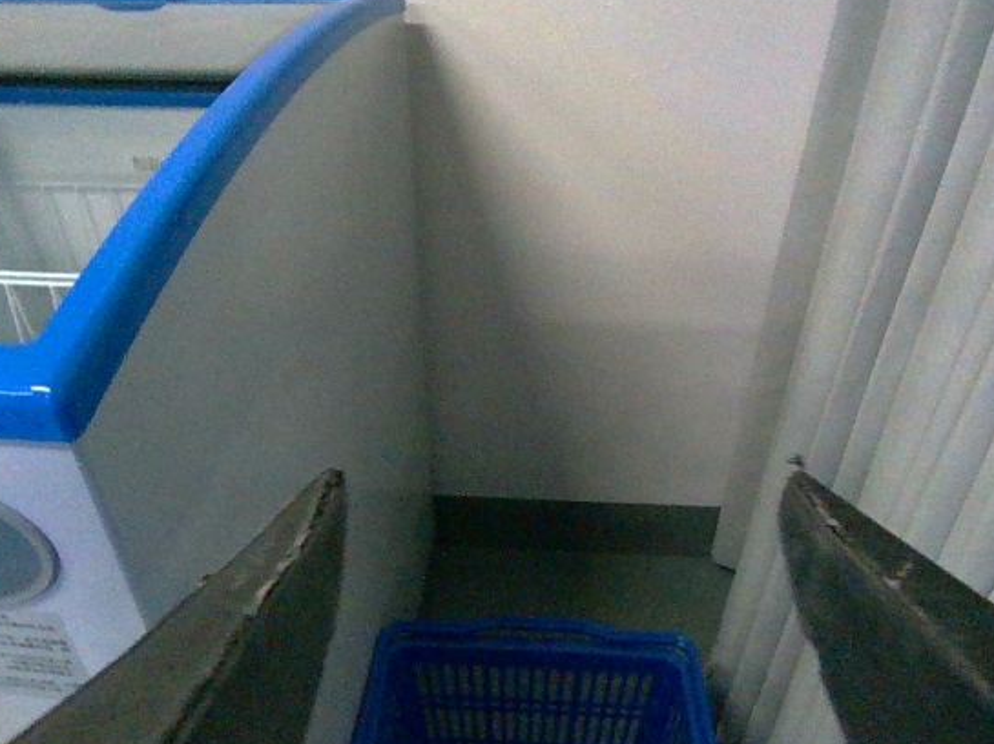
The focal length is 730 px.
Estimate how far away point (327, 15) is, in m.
0.539
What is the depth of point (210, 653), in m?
0.067
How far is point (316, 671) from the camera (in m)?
0.085
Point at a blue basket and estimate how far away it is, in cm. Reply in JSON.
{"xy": [507, 690], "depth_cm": 79.2}
